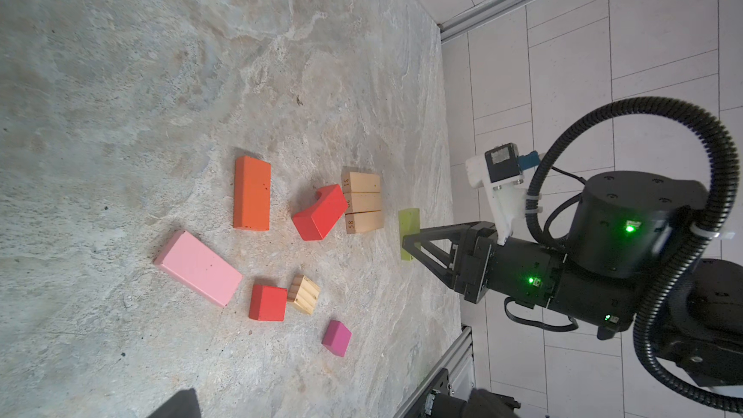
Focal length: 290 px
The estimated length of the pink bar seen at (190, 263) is 6.2 centimeters.
